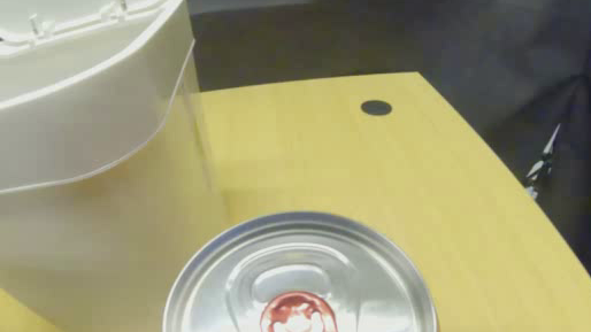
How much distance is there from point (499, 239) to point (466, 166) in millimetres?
151

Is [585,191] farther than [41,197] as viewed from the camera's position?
Yes

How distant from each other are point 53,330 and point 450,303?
439mm

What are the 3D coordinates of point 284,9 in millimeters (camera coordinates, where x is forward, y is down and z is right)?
(622, -330, -23)

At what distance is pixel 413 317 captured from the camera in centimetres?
8.3

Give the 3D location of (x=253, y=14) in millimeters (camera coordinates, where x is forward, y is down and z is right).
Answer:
(624, -320, -81)

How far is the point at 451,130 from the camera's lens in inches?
22.27

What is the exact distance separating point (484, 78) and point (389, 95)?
24.5cm

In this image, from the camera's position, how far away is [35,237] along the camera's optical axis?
0.547 feet

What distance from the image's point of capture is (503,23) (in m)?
0.61

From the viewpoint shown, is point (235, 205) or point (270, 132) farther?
point (270, 132)

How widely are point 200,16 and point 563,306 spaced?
750 millimetres

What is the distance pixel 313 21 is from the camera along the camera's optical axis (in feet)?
2.12

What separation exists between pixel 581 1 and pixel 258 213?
0.79m

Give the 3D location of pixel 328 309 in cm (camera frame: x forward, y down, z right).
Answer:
(8.5, 4.1, 0.8)

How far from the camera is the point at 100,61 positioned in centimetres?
27.5

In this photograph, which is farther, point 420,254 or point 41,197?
point 420,254

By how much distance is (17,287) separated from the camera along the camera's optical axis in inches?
7.81

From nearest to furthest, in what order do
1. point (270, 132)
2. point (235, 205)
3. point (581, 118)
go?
point (235, 205), point (270, 132), point (581, 118)

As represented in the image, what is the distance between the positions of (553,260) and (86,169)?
454 mm

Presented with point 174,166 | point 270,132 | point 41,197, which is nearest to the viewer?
point 41,197

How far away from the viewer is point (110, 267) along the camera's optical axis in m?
0.20

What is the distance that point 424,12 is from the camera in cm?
63.0
